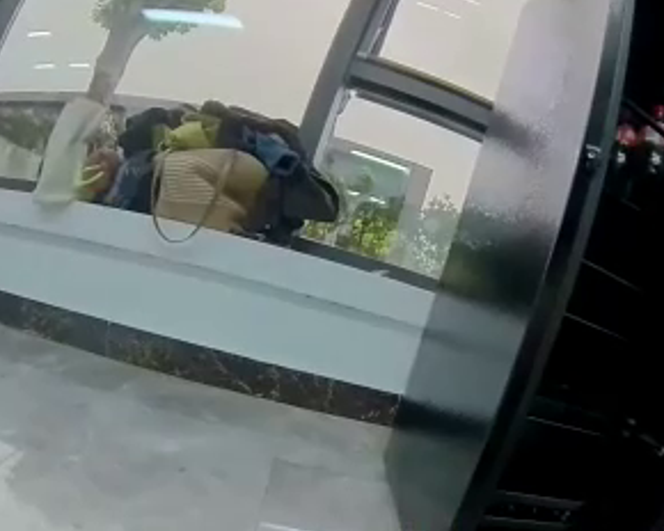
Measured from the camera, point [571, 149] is 31 cm away.
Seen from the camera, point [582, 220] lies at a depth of 29 cm.
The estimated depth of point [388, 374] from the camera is 85 cm.
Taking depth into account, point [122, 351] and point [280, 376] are 45 cm apart.
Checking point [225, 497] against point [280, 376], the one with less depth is point [225, 497].
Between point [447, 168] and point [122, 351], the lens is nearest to point [122, 351].
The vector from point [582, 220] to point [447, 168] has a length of 96 cm.
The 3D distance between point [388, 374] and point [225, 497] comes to 52 cm.
